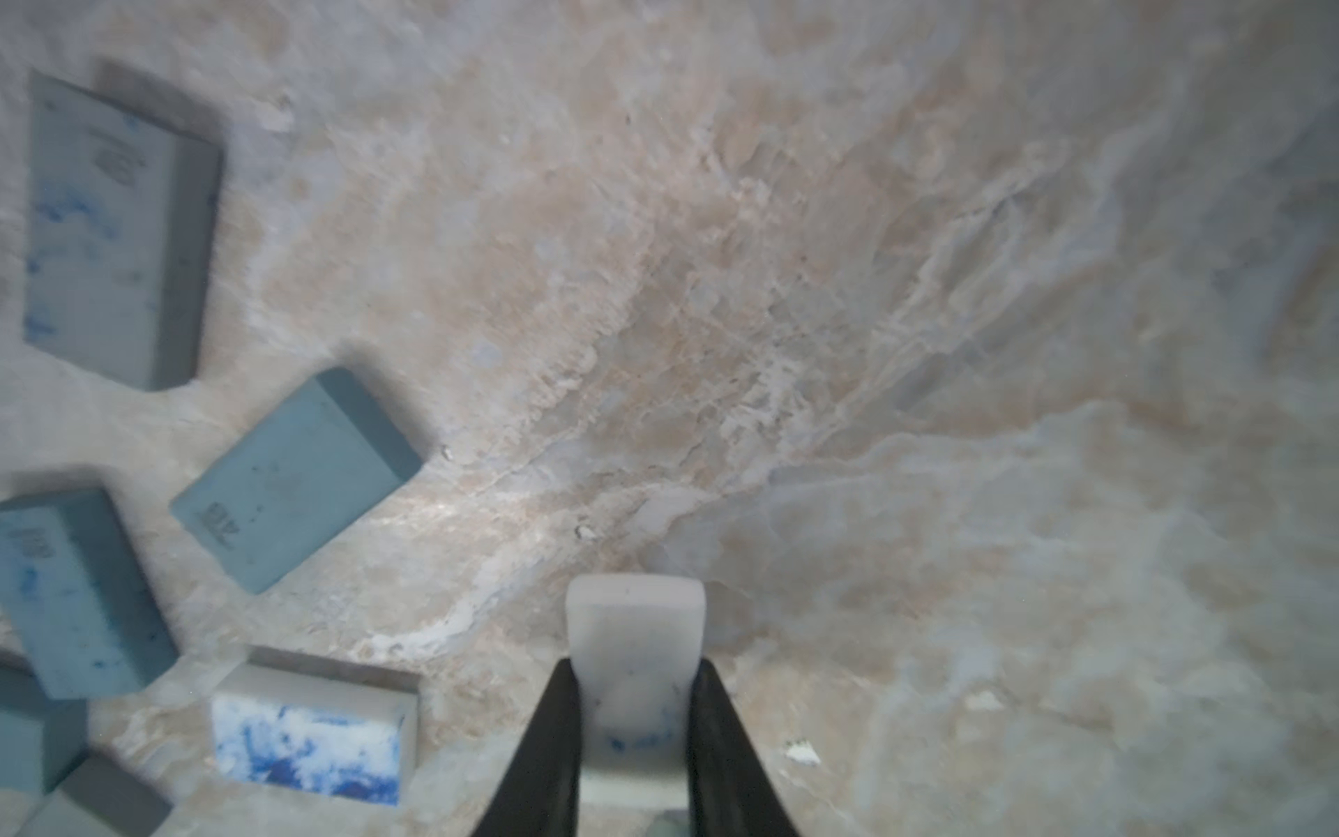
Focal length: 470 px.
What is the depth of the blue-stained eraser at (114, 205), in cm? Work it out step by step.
Physical size ≈ 4.4 cm
Edges: (93, 371), (127, 111)
Apparent size = √((127 − 93)² + (371 − 111)²) = 262 px
Depth = focal length × physical size / apparent size = 470 × 4.4 / 262 = 7.9 cm
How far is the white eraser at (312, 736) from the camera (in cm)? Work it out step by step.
Physical size ≈ 2.6 cm
Edges: (303, 790), (322, 678)
Apparent size = √((322 − 303)² + (790 − 678)²) = 114 px
Depth = focal length × physical size / apparent size = 470 × 2.6 / 114 = 10.7 cm
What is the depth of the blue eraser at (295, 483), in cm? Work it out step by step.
Physical size ≈ 4.5 cm
Edges: (214, 555), (381, 409)
Apparent size = √((381 − 214)² + (555 − 409)²) = 222 px
Depth = focal length × physical size / apparent size = 470 × 4.5 / 222 = 9.5 cm
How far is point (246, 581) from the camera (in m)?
0.10
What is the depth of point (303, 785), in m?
0.11
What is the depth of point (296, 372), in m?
0.10
